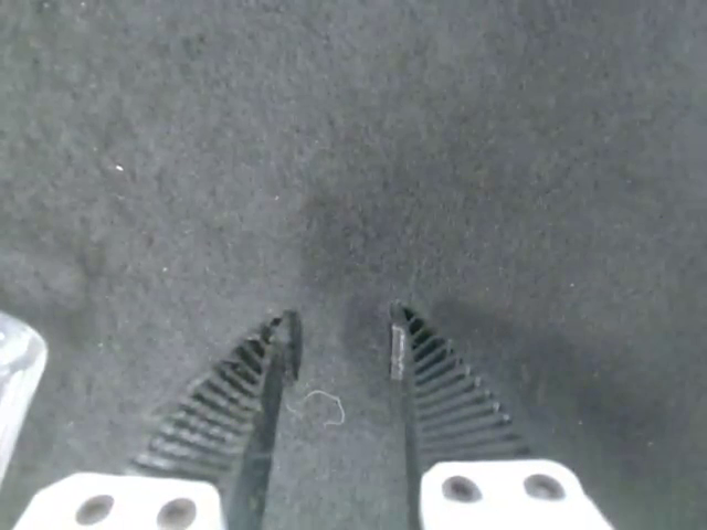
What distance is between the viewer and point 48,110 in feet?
0.440

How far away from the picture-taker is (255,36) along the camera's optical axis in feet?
0.433

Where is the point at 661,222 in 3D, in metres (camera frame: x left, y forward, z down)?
(-0.086, 0.137, -0.010)

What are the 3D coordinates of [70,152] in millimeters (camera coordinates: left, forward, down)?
(74, 135, -28)

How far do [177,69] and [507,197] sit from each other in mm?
95

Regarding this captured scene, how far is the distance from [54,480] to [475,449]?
0.127 m

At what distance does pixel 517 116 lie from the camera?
0.134 metres

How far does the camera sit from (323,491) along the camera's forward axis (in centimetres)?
14.7

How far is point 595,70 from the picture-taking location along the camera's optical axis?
133mm

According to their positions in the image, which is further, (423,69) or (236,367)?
(423,69)

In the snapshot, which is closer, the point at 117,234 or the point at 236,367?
the point at 236,367

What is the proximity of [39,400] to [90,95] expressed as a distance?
0.283ft

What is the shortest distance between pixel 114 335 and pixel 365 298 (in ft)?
0.233

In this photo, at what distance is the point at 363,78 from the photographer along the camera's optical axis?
0.437 feet

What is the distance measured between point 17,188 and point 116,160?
28mm

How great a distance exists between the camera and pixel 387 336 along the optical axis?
141 mm

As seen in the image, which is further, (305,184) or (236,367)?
(305,184)

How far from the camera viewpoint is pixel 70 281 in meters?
0.139

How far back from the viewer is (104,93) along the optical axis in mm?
133

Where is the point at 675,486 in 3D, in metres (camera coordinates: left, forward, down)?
(-0.097, 0.148, 0.068)
